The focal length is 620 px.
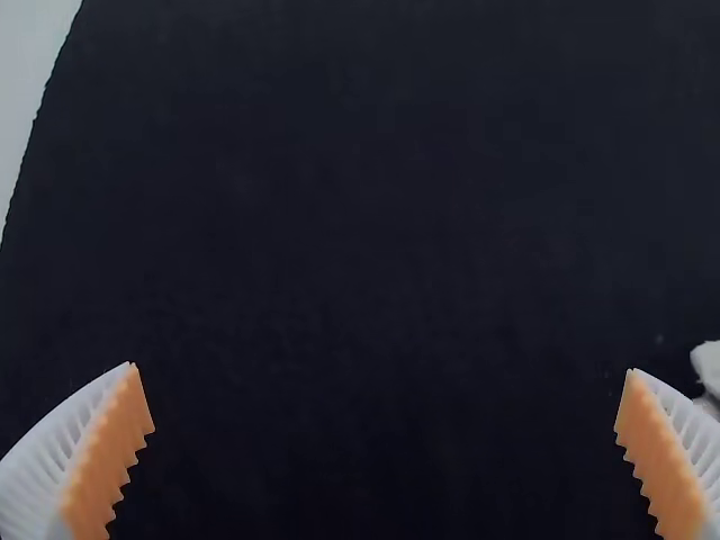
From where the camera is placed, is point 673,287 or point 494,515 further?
point 673,287

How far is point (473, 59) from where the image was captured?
345 millimetres

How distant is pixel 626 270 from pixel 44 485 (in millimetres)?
248

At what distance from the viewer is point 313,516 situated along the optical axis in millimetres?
194

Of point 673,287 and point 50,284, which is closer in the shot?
point 50,284

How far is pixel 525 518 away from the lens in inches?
7.83

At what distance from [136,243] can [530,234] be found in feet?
0.57

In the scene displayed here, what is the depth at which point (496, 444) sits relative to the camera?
0.702 ft

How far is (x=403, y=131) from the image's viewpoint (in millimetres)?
302

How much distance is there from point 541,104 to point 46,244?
10.59 inches

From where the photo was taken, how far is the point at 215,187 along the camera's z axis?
0.27 m

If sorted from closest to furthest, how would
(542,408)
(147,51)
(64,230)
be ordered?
(542,408) < (64,230) < (147,51)

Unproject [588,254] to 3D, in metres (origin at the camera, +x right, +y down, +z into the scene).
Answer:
(0.090, -0.012, 0.267)

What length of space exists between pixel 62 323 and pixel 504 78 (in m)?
0.27

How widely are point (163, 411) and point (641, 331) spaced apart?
0.644 feet

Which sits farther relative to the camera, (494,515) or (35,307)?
(35,307)

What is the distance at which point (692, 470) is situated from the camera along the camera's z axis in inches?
3.69

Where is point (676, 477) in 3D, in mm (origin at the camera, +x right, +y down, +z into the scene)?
(53, 36, 96)

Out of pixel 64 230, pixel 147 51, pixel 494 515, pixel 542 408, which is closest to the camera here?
pixel 494 515

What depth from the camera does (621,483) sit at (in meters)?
0.21

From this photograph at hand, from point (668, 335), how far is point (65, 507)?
0.789 ft

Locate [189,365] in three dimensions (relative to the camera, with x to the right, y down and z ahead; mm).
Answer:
(-75, 31, 221)

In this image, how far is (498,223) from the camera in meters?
0.27
